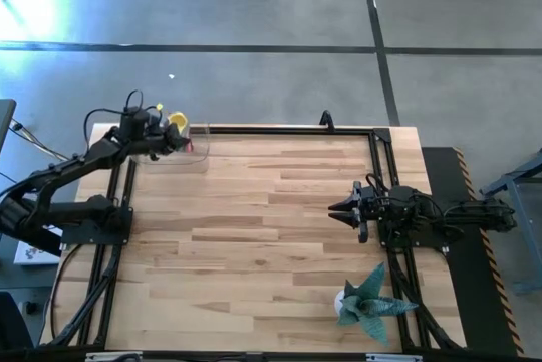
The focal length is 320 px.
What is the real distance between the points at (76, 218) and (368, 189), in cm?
76.8
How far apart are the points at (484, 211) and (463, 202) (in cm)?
5.4
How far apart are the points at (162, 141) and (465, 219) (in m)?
0.888
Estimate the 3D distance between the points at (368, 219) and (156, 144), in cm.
63.2
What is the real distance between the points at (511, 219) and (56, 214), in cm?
118.5
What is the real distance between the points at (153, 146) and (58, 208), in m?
0.286
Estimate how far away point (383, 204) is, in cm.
86.1
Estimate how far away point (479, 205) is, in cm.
84.0
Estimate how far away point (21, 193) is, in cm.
71.3
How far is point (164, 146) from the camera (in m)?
0.931
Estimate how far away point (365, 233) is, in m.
0.817
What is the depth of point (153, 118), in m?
0.933
